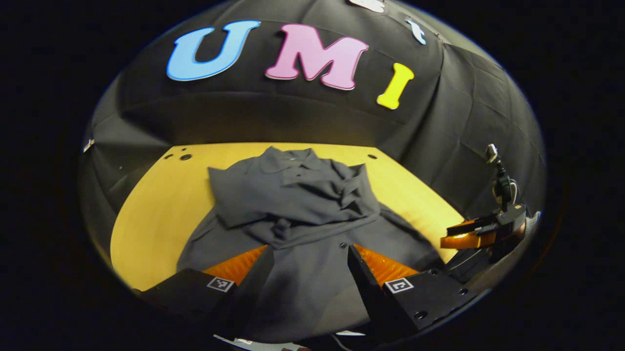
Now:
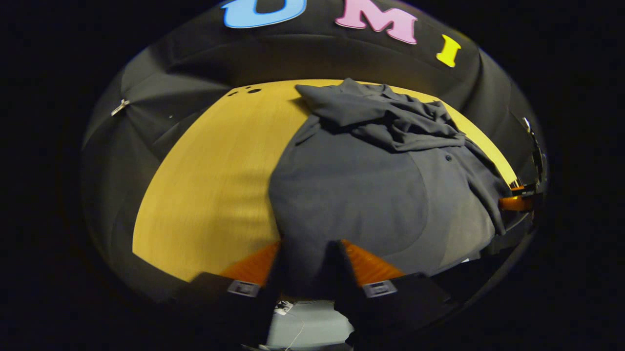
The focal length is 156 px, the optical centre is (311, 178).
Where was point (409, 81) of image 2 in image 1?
[343, 134]
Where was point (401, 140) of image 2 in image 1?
[283, 238]
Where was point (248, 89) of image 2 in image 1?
[182, 153]
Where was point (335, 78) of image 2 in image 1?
[265, 141]
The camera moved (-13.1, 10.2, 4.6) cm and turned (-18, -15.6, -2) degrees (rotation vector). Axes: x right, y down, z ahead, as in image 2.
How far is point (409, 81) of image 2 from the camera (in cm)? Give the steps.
Same point in image 1: (343, 134)
Lens distortion: too large to triangulate
Depth ≈ 51.1 cm
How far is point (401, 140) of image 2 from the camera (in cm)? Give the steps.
Same point in image 1: (283, 238)
Lens distortion: too large to triangulate
Depth ≈ 23.3 cm
